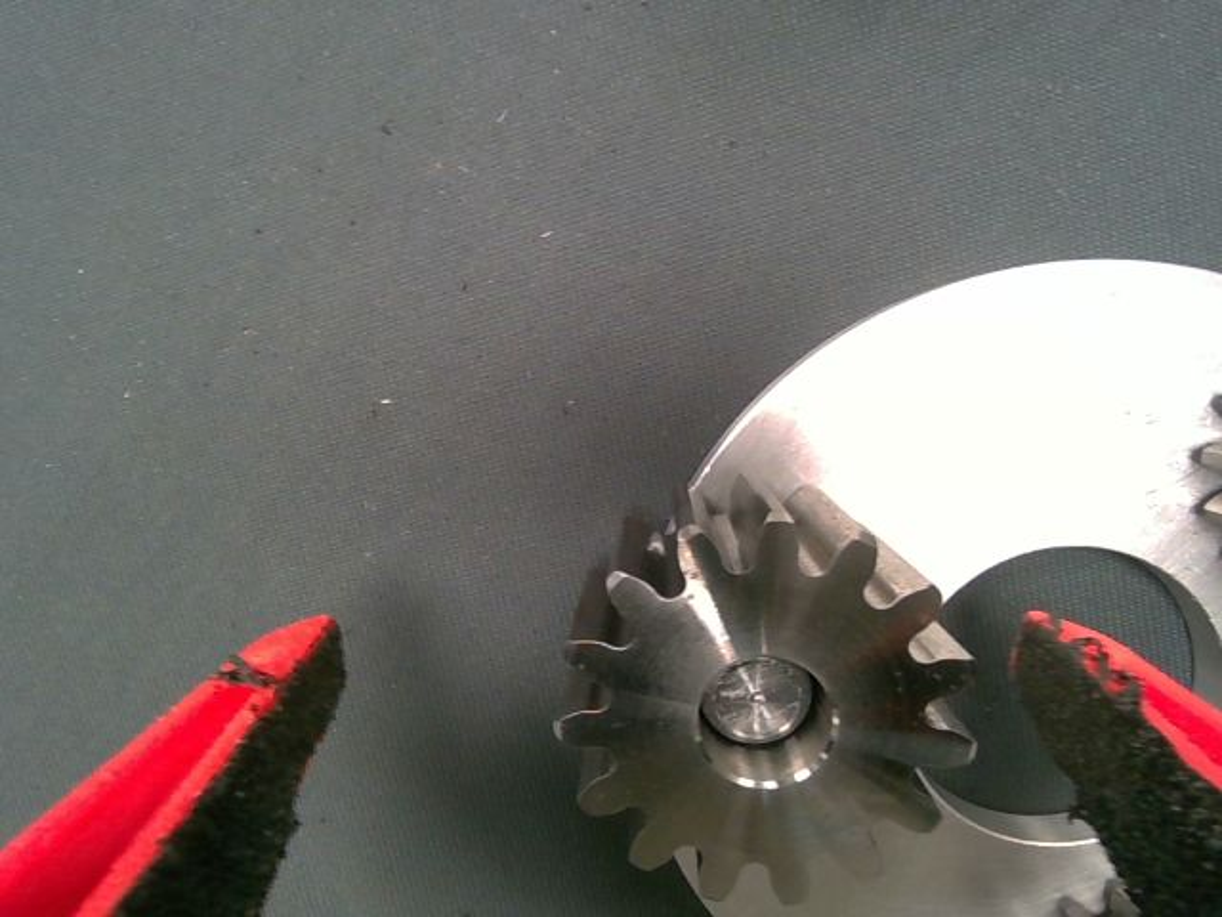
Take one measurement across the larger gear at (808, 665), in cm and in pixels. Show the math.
True size ≈ 4.3 cm
Endpoints: (644, 820), (910, 570)
Size in the image = √((910 - 644)² + (820 - 570)²) = 365 px
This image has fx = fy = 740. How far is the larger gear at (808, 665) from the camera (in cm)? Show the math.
Depth = focal length · true size / size in the image = 740 · 4.3 / 365 = 8.7 cm
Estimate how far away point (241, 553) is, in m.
0.124
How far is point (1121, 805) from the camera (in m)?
0.076
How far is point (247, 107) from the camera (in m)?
0.113
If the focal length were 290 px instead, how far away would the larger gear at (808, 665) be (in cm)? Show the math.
Depth = focal length · true size / size in the image = 290 · 4.3 / 365 = 3.4 cm
